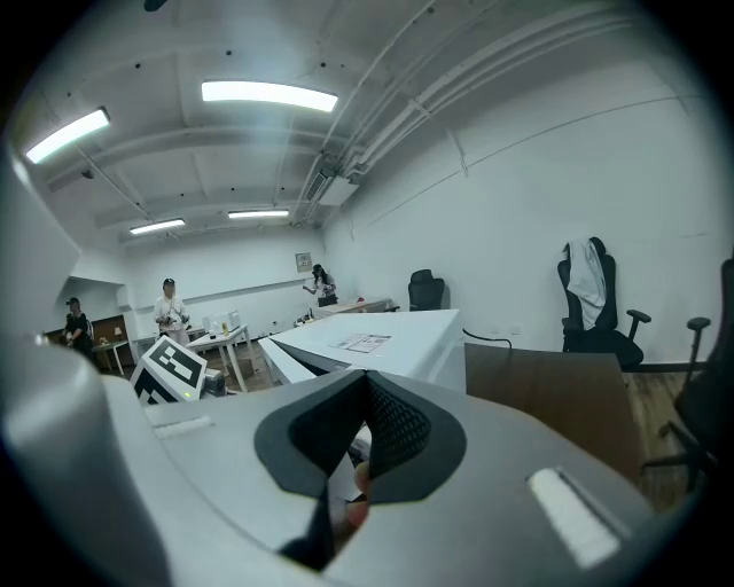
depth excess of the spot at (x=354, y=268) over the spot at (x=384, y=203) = 112 cm.
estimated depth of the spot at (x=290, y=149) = 216 cm.
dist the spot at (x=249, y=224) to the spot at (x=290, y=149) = 265 cm.
